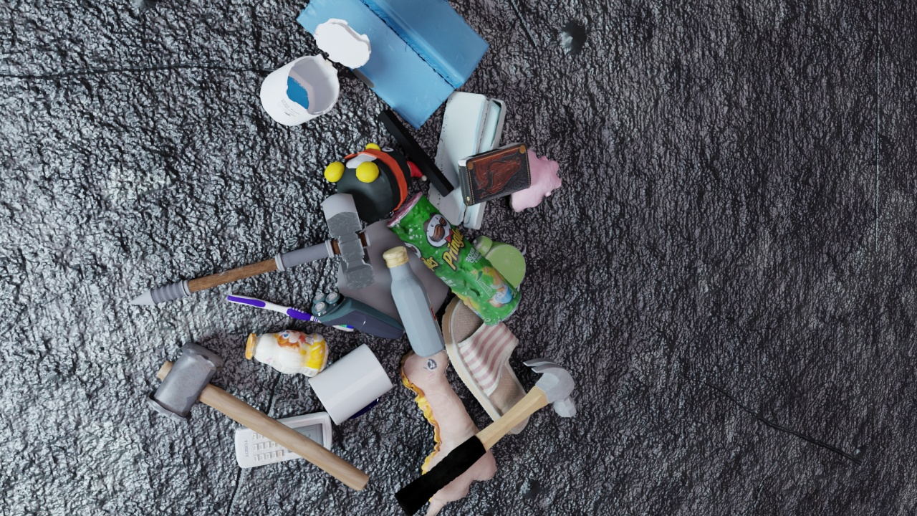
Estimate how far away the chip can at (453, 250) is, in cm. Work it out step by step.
Edges: (401, 206), (510, 315)
Real span across the view ≈ 22.7 cm
Span in the image = √((510 − 401)² + (315 − 206)²) = 154 px
Focal length ≈ 660 px
Distance from the camera = focal length × real span ÷ span in the image = 660 × 22.7 ÷ 154 = 97.3 cm
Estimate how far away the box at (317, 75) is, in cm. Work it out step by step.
Edges: (358, 33), (273, 119)
Real span across the view ≈ 15.6 cm
Span in the image = √((358 − 273)² + (119 − 33)²) = 121 px
Distance from the camera = focal length × real span ÷ span in the image = 660 × 15.6 ÷ 121 = 85.1 cm
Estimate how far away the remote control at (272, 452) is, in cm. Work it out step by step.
Edges: (235, 449), (332, 430)
Real span across the view ≈ 14.5 cm
Span in the image = √((332 − 235)² + (449 − 430)²) = 99 px
Distance from the camera = focal length × real span ÷ span in the image = 660 × 14.5 ÷ 99 = 96.7 cm
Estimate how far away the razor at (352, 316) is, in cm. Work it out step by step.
Edges: (311, 305), (402, 326)
Real span across the view ≈ 13.6 cm
Span in the image = √((402 − 311)² + (326 − 305)²) = 93 px
Distance from the camera = focal length × real span ÷ span in the image = 660 × 13.6 ÷ 93 = 96.5 cm
